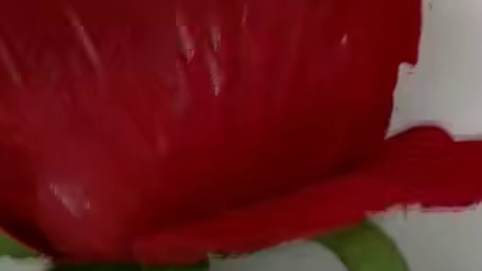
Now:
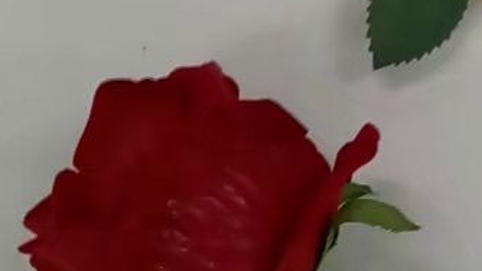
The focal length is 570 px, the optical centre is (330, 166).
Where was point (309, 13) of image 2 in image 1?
out of view
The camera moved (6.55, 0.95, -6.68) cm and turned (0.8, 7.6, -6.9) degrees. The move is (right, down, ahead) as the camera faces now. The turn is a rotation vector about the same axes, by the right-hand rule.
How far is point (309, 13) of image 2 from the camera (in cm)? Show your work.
Match in image 1: out of view, so can't triangulate
Estimated depth: about 17.4 cm
